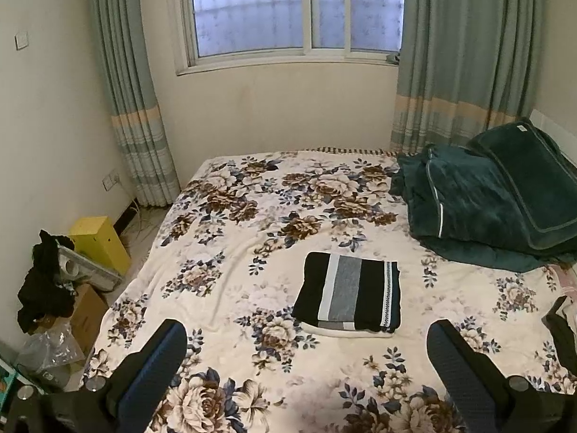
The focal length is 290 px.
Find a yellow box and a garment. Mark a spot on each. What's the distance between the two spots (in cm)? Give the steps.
Yellow box: at (95, 240), depth ≈ 125.5 cm
Garment: at (349, 298), depth ≈ 73.5 cm
Gap in the image plane ≈ 122.9 cm
Depth gap = 125.5 − 73.5 = 52.0 cm
Distance = √(gap in the image plane² + depth gap²) = √(122.9² + 52.0²) = 133.4 cm
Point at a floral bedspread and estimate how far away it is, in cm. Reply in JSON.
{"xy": [275, 422], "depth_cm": 55.2}
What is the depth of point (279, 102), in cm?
151.2
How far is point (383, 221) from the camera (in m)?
1.051
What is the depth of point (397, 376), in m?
0.639
